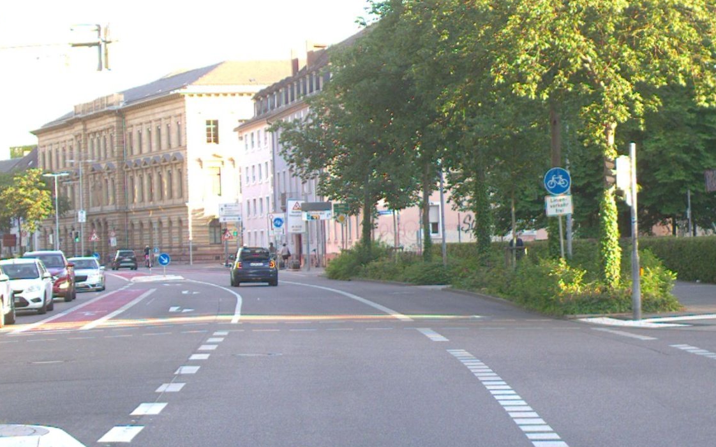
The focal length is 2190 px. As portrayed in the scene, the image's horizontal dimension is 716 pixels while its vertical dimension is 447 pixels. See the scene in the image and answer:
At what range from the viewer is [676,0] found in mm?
41440

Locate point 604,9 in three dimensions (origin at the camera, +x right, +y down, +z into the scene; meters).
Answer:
(4.80, -4.16, 42.73)

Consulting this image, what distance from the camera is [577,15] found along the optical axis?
41351mm

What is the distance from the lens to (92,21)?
41761 millimetres

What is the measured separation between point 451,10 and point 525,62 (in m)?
1.96

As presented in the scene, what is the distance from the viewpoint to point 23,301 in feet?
163

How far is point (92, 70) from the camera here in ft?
137

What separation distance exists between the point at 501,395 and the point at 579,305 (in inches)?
912

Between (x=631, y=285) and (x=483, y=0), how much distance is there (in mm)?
6405

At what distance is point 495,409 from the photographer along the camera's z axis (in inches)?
798

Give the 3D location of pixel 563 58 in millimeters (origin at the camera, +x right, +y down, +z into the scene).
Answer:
(4094, -3268, 43548)

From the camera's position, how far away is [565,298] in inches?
1854

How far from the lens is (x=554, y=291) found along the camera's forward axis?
47.1m

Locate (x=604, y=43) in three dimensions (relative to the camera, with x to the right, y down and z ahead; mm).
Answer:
(4757, -3459, 42150)

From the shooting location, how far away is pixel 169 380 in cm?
2493
